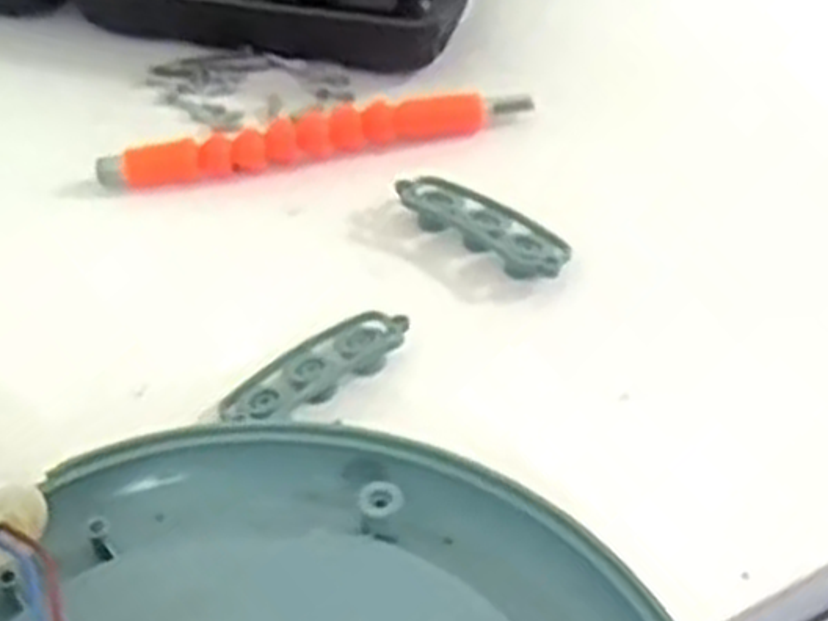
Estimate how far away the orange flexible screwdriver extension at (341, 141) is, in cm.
48.5
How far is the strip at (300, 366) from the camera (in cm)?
41.4
